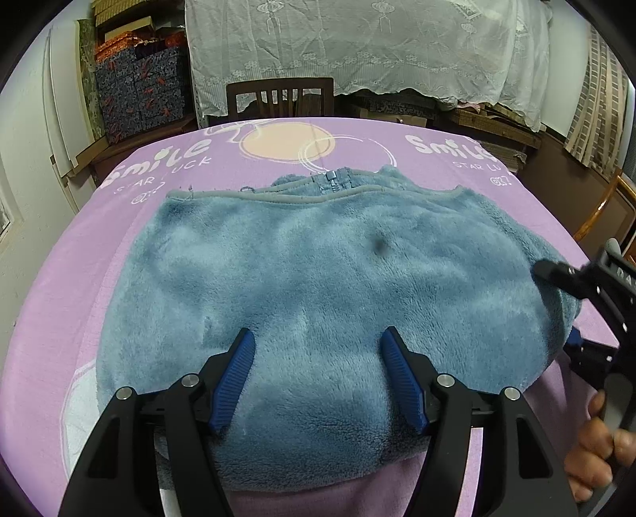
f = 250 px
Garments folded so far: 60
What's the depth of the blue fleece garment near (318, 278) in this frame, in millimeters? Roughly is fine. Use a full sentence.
Seen from the camera, the blue fleece garment near (318, 278) lies at a depth of 130 millimeters.
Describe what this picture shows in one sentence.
A blue fluffy fleece item lies on a round table with a light purple cloth, with black gripper jaws with blue pads in front of it and a hand holding another black gripper on the right.
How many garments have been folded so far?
60 garments
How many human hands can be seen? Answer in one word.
One
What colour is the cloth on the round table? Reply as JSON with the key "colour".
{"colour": "light purple"}
